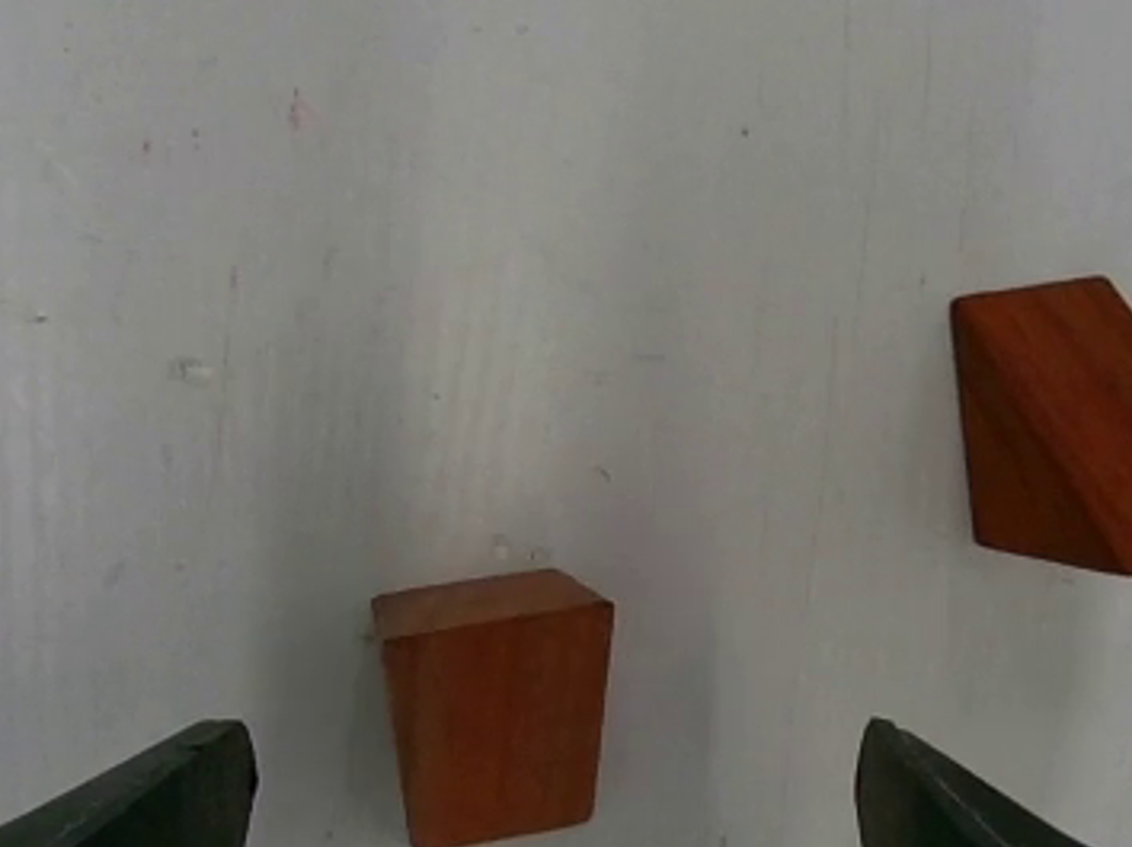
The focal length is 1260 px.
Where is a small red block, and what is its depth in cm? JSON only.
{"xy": [497, 704], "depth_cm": 16.9}
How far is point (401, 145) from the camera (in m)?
0.184
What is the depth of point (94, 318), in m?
0.178
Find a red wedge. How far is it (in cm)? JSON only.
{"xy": [1114, 442], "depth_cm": 18.8}
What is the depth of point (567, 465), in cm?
19.6
